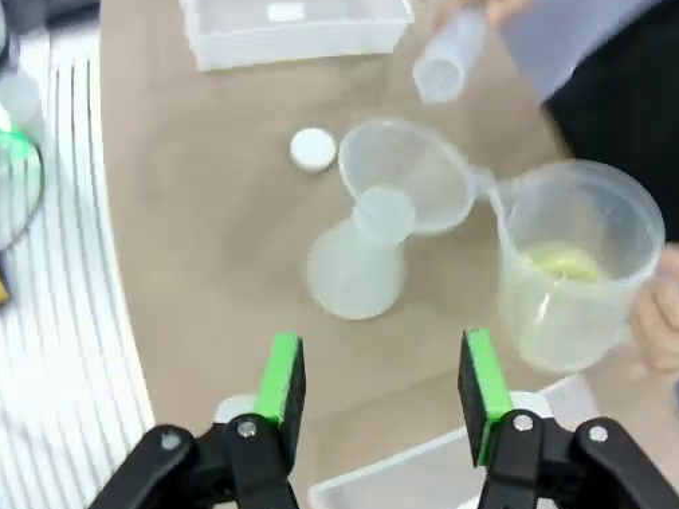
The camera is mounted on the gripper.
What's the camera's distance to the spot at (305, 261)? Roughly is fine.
21 inches

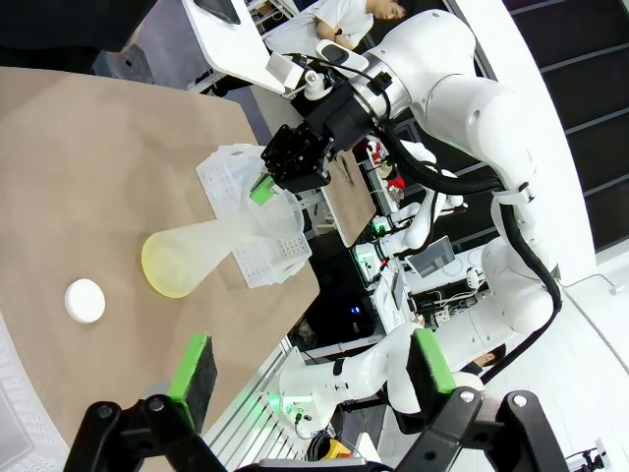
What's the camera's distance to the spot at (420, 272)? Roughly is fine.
114 inches

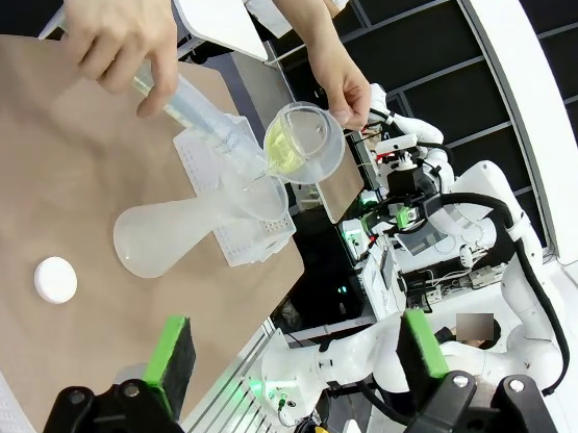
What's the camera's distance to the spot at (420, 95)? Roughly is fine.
166 inches

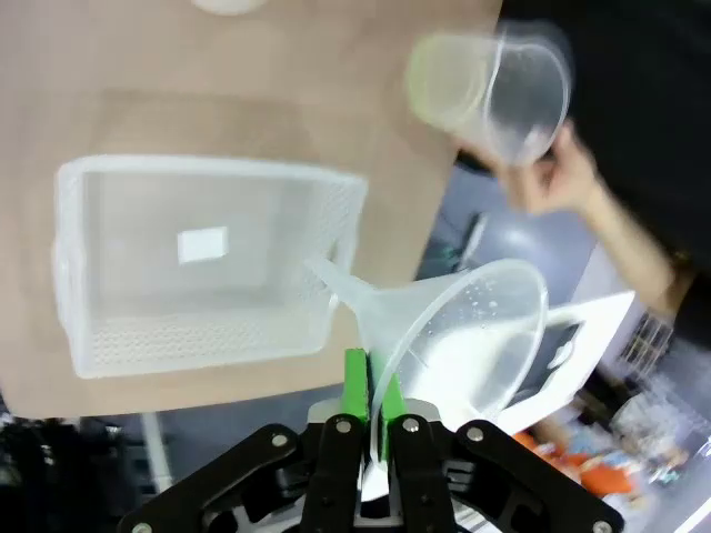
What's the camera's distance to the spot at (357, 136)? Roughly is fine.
18 inches

